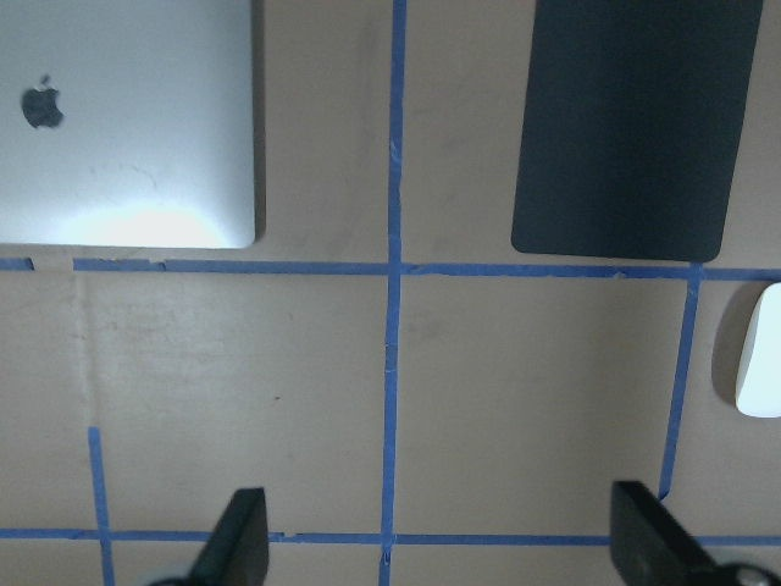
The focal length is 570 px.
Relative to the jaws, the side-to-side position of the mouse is 286 mm to the right.
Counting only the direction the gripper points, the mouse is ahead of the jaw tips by 299 mm.
